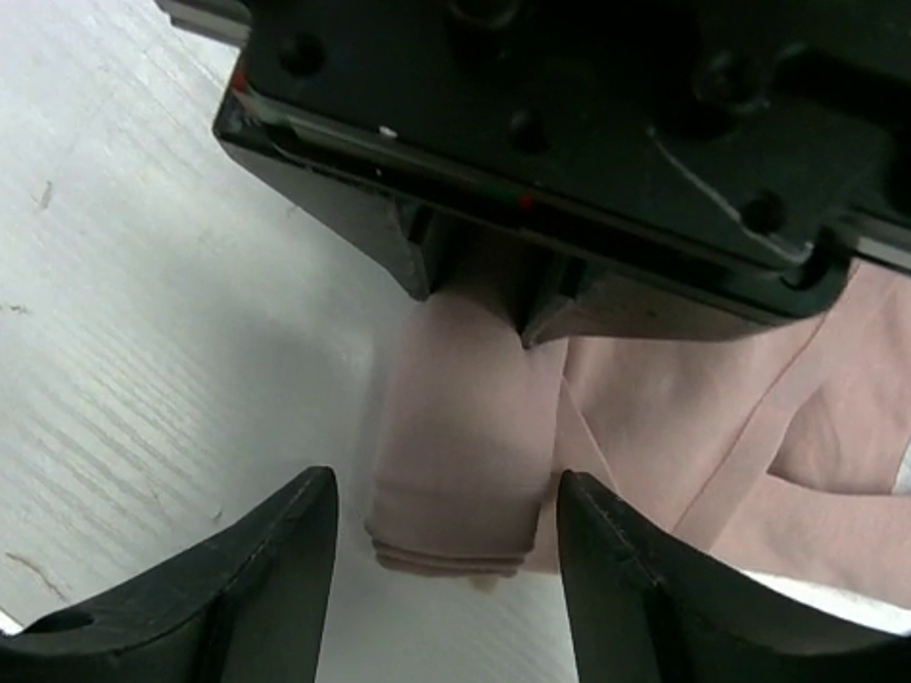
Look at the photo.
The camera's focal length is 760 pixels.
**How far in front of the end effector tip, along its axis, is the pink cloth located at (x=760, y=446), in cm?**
1.6 centimetres

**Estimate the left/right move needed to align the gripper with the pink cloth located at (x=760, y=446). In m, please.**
right: 0.074 metres

